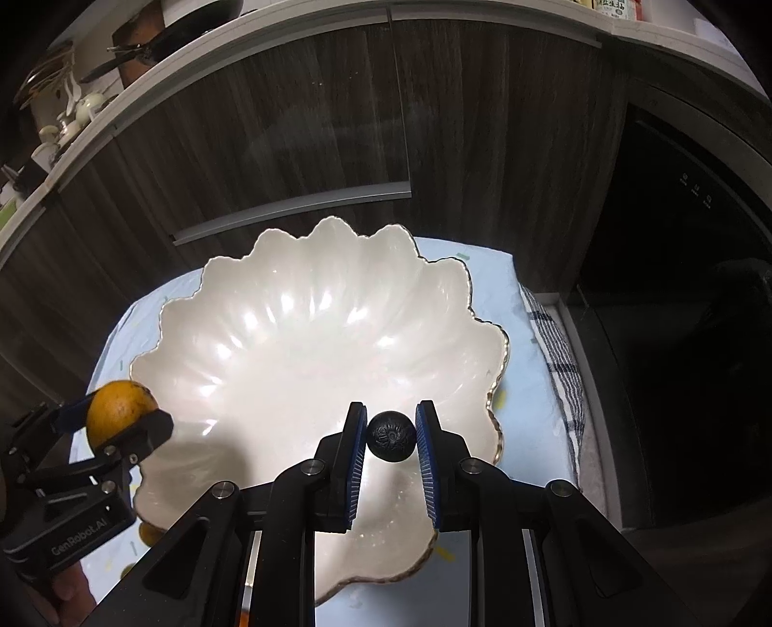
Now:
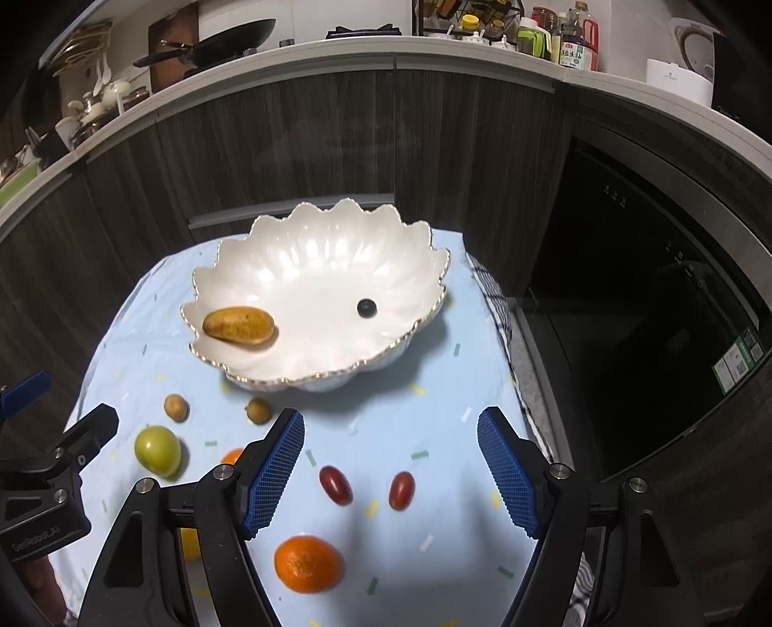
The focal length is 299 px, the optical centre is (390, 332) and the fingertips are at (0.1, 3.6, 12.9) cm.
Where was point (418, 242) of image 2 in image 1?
[445, 294]
